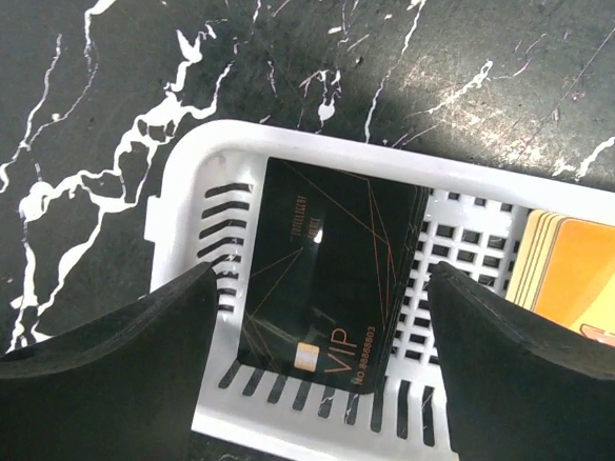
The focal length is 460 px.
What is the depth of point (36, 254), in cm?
20.0
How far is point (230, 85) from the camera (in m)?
0.17
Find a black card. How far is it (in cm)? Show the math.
Pixel: (340, 219)
Endpoints: (252, 262), (404, 292)
Span in the image = √((404 − 252)² + (292 − 262)²) = 155 px
Actual span ≈ 5.7 cm
Depth = focal length × actual span / span in the image = 460 × 5.7 / 155 = 16.9 cm
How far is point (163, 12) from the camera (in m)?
0.17
